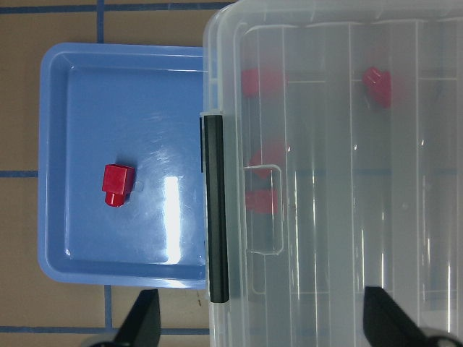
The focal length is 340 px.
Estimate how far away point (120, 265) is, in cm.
49.1
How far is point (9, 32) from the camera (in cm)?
48.4
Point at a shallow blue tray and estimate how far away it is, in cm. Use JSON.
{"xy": [121, 104], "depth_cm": 48.3}
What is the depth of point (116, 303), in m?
0.500
